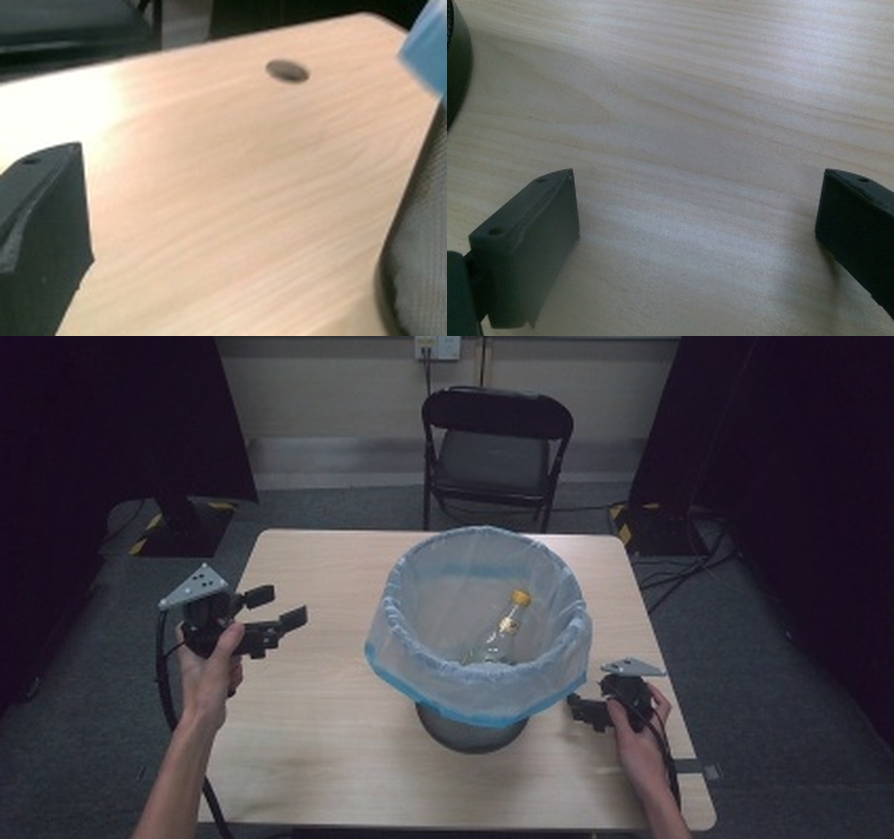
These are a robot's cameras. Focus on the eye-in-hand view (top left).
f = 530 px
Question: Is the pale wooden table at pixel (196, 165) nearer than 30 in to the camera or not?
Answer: Yes

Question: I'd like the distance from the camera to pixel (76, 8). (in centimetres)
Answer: 114.5 cm

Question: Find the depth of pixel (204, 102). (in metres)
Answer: 0.511 m

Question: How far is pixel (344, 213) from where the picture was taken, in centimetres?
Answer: 42.2 cm

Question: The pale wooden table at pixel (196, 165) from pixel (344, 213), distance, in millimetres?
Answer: 126 mm

